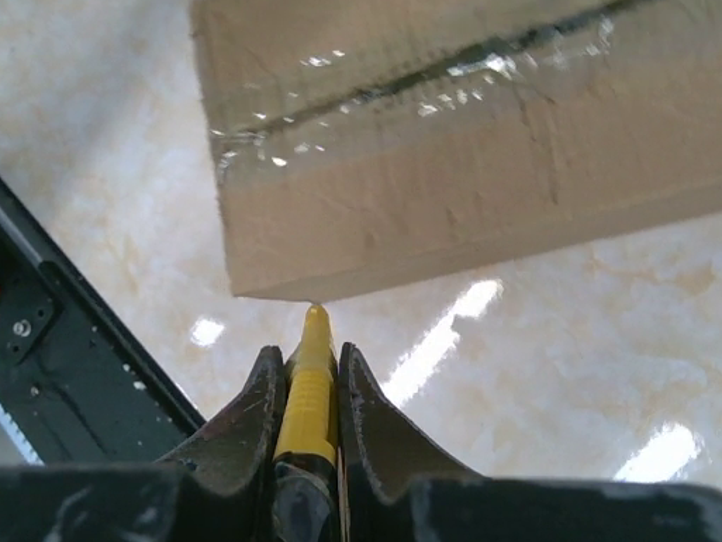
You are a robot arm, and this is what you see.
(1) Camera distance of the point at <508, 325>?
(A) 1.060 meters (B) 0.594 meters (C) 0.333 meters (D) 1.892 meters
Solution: C
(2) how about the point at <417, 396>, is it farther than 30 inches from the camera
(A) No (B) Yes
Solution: A
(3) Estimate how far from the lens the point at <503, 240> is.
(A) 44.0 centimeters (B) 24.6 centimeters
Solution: B
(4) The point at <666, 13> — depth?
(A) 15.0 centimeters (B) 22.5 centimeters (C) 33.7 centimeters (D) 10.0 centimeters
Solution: B
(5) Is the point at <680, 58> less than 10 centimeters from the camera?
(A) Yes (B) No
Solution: B
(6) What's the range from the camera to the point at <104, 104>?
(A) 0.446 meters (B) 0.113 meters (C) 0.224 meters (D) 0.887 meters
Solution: A
